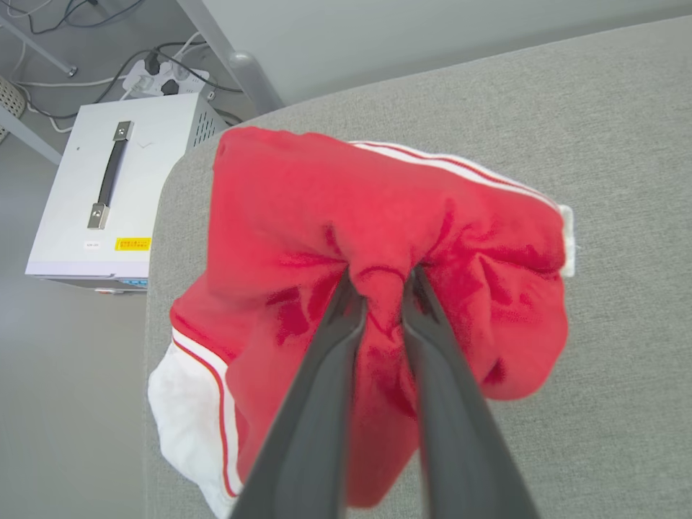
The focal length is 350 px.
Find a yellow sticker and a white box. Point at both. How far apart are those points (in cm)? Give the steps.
Yellow sticker: at (133, 244), depth: about 54.6 cm
White box: at (119, 188), depth: about 58.4 cm
Offset in the image plane: about 10.7 cm
Depth offset = 58.4 - 54.6 = 3.8 cm
Total distance = sqrt(offset in the image plane^2 + depth offset^2) = sqrt(10.7^2 + 3.8^2) = 11.4 cm
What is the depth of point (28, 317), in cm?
78.2
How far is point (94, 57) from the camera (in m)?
0.981
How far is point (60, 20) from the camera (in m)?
1.067
